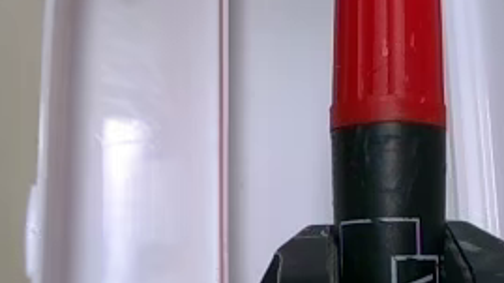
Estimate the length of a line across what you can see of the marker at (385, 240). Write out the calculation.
Physical size ≈ 1.5 cm
Edge pixels: (337, 241), (440, 240)
Size in pixels = √((440 − 337)² + (241 − 240)²) = 103 px
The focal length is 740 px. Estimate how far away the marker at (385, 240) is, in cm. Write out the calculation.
Depth = focal length × physical size ÷ size in pixels = 740 × 1.5 ÷ 103 = 10.8 cm
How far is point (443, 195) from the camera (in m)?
0.114
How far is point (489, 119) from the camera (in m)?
0.168
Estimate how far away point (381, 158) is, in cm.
10.9
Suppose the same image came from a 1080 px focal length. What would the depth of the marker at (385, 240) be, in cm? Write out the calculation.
Depth = focal length × physical size ÷ size in pixels = 1080 × 1.5 ÷ 103 = 15.7 cm
